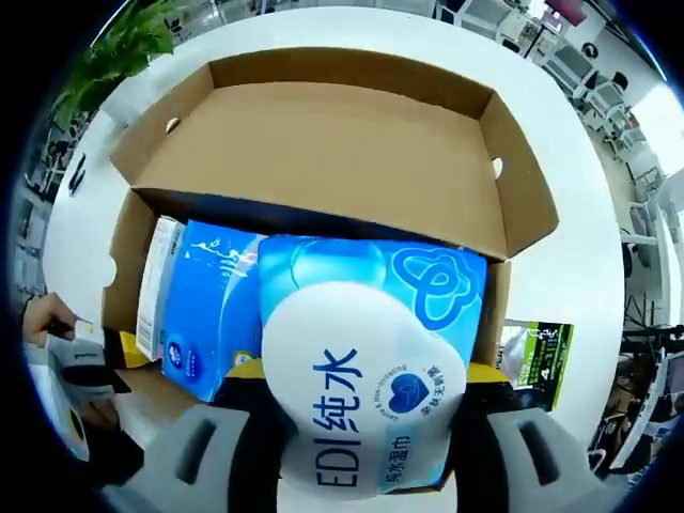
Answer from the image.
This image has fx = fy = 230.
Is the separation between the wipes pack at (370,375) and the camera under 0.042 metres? No.
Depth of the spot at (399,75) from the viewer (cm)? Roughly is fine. 16 centimetres.
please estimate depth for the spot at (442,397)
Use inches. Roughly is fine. 3 inches.
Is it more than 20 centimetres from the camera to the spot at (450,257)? No.
